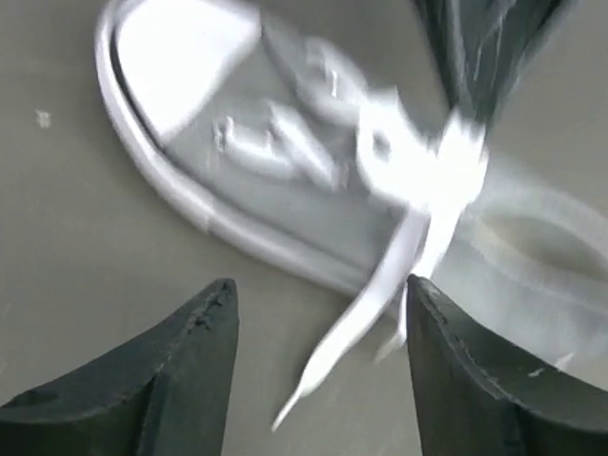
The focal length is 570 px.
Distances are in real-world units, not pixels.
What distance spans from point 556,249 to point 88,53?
0.226 m

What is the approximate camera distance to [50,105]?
25.4 centimetres

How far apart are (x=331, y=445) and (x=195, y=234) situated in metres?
0.109

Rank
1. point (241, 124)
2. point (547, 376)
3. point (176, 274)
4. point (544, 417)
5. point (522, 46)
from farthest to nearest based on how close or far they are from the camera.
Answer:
point (176, 274) > point (241, 124) > point (522, 46) > point (547, 376) > point (544, 417)

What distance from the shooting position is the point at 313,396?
251 mm

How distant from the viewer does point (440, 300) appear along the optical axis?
127 millimetres

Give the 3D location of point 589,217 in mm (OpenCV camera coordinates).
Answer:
(156, -6, 308)

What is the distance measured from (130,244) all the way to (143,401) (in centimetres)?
18.0

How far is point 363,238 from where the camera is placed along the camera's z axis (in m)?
0.236

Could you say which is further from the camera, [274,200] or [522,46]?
[274,200]

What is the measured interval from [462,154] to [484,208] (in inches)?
1.39

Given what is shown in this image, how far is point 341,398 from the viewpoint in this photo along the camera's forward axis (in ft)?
0.831

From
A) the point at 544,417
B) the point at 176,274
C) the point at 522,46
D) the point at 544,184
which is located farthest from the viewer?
the point at 544,184

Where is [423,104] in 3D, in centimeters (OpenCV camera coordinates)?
(6.3, -6.5, 29.9)

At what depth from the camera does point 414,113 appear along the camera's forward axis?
0.296 metres

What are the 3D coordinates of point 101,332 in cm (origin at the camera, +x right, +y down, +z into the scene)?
(-8.3, 4.3, 23.7)

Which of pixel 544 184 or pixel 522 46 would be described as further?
pixel 544 184

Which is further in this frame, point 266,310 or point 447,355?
point 266,310

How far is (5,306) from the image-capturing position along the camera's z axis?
0.231m

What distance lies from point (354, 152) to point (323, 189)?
2.0 cm

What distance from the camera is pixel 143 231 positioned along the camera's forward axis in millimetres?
251

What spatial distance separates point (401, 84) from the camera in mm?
299

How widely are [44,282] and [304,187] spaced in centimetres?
11.4
